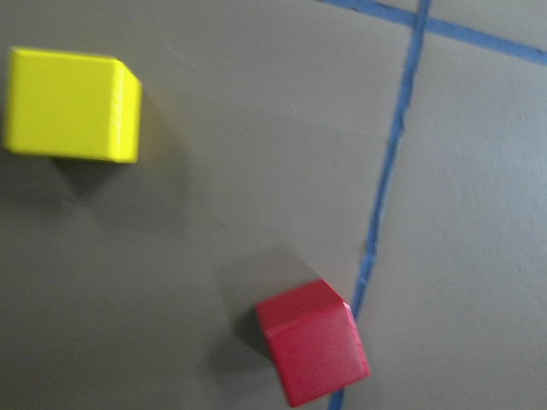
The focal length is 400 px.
Operator: What depth would a depth sensor at the camera report for the spot at pixel (72,298)?
Robot: roughly 24.1 centimeters
Operator: If I'm looking through this camera, how far away is the spot at pixel (249,130)?
Robot: roughly 25.0 centimeters
Operator: From where this photo was taken, how far away is the spot at pixel (137,155)?
Robot: roughly 23.9 centimeters
Operator: camera to the spot at pixel (258,350) distance pls
Robot: roughly 26.3 centimeters
Operator: I'd like the distance from the camera to the spot at pixel (225,49).
Robot: roughly 24.3 centimeters
